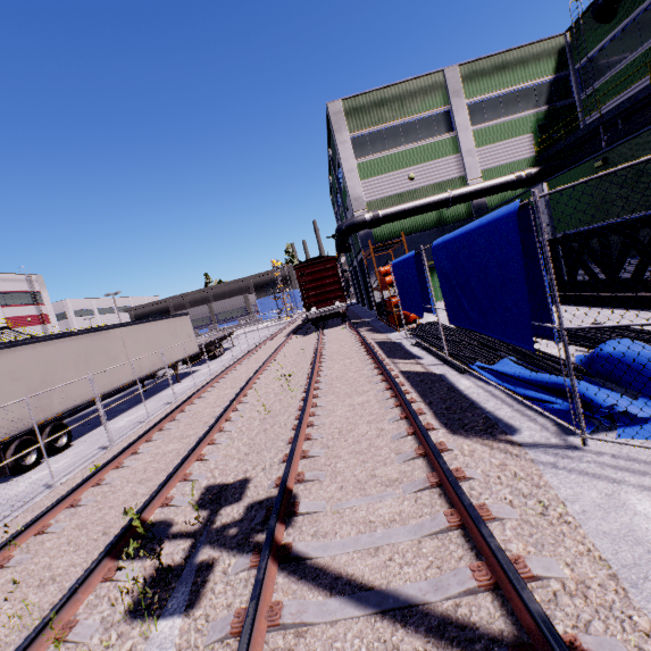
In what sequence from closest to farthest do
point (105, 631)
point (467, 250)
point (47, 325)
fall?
point (105, 631) < point (467, 250) < point (47, 325)

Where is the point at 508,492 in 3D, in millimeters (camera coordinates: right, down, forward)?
(2007, 1835, 4055)

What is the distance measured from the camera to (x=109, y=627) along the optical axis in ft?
11.4

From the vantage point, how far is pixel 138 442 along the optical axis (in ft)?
29.0

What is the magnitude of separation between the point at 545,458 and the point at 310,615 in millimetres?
3375

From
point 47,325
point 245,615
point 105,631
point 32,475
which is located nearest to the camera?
point 245,615

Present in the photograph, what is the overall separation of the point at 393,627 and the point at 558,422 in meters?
3.63

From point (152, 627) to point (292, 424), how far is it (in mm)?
4399

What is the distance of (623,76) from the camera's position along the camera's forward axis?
21.1 metres

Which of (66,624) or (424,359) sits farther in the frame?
(424,359)

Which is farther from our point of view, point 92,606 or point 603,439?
point 603,439

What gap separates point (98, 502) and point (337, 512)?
4579mm

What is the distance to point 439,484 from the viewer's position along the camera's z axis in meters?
4.39

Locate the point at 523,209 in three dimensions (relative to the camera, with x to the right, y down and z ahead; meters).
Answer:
(2.56, -1.50, 4.78)

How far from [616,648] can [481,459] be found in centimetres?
246

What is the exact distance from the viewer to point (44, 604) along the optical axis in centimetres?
395

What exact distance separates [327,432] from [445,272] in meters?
4.19

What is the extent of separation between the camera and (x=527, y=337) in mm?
4990

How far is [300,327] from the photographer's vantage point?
32.6 metres

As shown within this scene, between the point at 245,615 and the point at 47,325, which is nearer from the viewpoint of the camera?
the point at 245,615

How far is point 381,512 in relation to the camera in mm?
4206

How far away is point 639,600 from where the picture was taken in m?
2.68

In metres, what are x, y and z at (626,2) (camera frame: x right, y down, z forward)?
(16.04, -17.21, 19.80)
